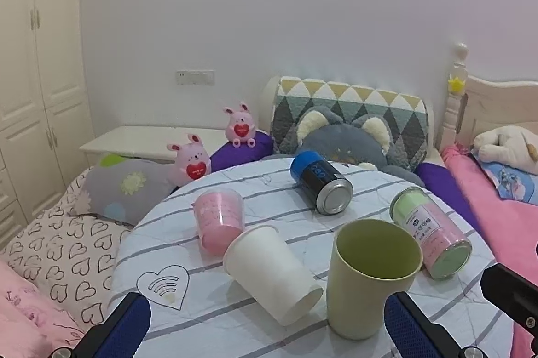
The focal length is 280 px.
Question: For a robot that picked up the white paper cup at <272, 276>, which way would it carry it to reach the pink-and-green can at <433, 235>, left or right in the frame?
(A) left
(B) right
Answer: B

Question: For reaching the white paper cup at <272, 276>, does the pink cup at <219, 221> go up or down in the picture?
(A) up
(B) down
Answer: B

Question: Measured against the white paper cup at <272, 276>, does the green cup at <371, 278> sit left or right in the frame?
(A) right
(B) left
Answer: A

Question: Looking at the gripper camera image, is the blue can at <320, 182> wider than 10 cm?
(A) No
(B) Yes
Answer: A

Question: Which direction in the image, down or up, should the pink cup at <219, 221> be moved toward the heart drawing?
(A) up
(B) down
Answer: B

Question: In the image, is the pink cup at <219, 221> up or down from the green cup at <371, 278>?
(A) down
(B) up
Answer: B

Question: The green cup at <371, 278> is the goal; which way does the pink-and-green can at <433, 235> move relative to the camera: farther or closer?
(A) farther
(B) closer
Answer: B

